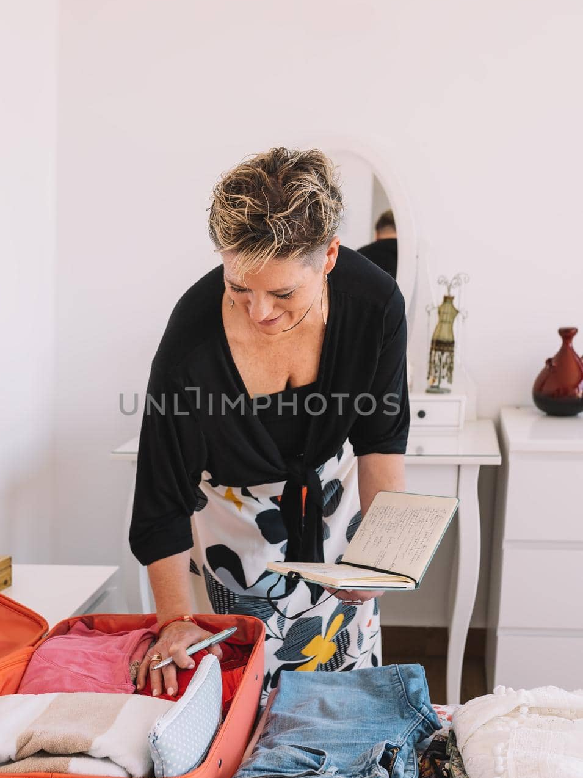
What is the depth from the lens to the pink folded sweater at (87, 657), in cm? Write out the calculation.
Edges: (18, 692), (154, 625)
Real size parallel to the image plane ≈ 19.3 cm
Size in pixels = √((154 − 18)² + (692 − 625)²) = 152 px
Focal length ≈ 850 px
Distance = focal length × real size / size in pixels = 850 × 19.3 / 152 = 107.9 cm
